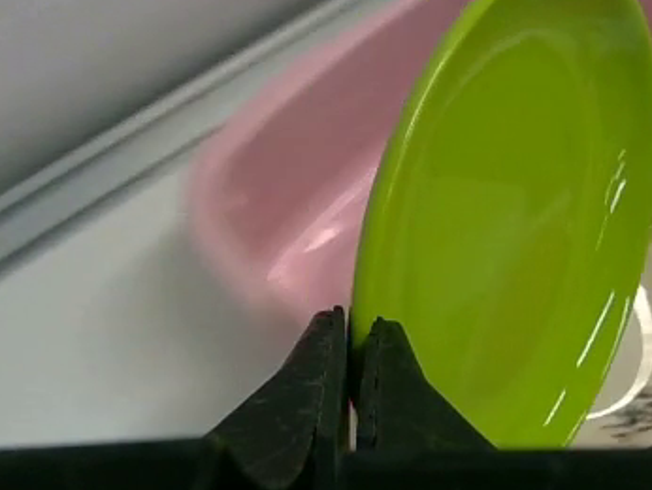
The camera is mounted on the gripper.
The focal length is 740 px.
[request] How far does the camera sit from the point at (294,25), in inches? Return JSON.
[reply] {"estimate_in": 21.8}
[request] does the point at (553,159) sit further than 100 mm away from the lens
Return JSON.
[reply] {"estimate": true}
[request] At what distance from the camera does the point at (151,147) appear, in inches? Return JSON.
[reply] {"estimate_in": 20.3}
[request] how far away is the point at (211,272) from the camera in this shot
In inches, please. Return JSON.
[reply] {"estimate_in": 19.3}
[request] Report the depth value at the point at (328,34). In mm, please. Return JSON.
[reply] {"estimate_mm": 553}
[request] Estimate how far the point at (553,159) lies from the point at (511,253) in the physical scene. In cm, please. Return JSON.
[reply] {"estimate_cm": 3.2}
